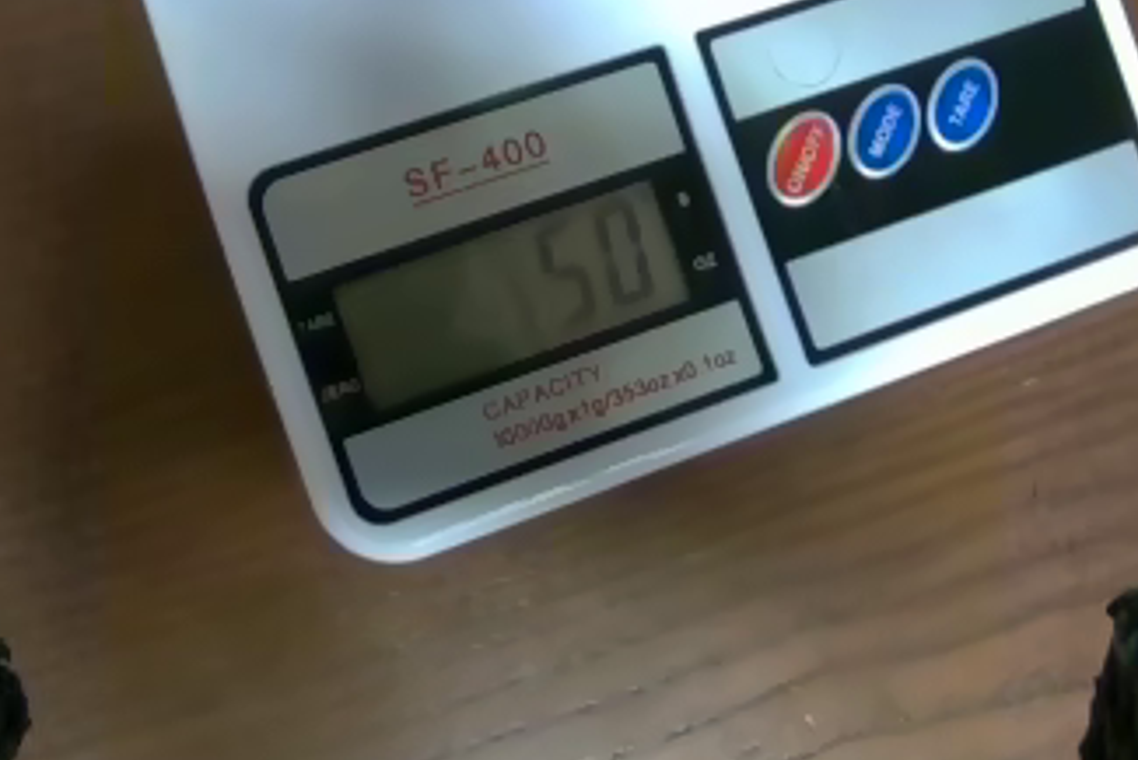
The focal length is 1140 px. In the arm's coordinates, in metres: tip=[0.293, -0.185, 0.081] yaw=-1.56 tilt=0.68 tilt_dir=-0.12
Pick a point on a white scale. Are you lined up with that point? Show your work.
White scale: at (674, 117)
Where the gripper would land, going straight down: (497, 617)
Gap right in the image ~ 0.024 m
Gap up in the image ~ 0.076 m
Image right, in the arm's axes = (cos(yaw), sin(yaw)) = (cos(-1.56), sin(-1.56)) = (0.011, -1.000)
Image up, in the arm's axes = (-sin(yaw), cos(yaw)) = (1.000, 0.011)
Move = gap right * image right + gap up * image up = 0.024 * (0.011, -1.000) + 0.076 * (1.000, 0.011) = (0.076, -0.023) m
Goal = tip + move = (0.293, -0.185) + (0.076, -0.023) = (0.369, -0.208) m
Distance to move = sqrt(0.076**2 + (-0.023)**2) = 0.079 m
Lined up (within 0.02 m)? 0.079 >= 0.02, so no
